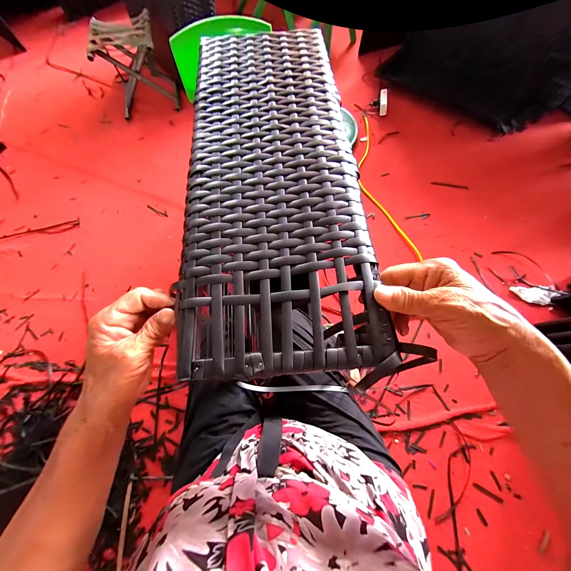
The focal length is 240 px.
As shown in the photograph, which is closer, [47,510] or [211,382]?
[47,510]

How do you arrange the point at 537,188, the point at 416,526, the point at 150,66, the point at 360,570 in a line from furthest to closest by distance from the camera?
the point at 150,66, the point at 537,188, the point at 416,526, the point at 360,570

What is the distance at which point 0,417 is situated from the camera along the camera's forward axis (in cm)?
82.3

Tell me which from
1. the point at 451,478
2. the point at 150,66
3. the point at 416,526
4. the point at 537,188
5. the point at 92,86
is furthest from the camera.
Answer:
the point at 92,86

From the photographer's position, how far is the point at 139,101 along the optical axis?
1.289 meters

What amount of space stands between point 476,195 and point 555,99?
2.387 feet

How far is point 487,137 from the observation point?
1.193 meters

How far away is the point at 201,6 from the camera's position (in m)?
1.051

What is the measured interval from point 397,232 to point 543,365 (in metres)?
0.936

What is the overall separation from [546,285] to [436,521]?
883 millimetres

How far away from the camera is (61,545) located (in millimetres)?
226

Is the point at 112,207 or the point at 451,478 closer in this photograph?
the point at 451,478

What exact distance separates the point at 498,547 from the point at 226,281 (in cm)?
104.3

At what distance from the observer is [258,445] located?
0.355 meters

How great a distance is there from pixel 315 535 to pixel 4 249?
154.0 centimetres

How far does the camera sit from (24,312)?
3.143 ft

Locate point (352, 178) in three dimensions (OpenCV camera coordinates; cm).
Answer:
(7.2, -11.6, 26.1)

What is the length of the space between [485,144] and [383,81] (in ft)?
2.127

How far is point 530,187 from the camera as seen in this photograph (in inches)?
41.85

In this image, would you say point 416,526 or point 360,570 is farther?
point 416,526

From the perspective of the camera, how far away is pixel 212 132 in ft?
0.963

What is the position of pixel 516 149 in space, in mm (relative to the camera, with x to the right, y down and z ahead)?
(1103, -649, 1153)

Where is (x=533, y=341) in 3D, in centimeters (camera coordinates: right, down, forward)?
(18.2, 4.1, 17.7)
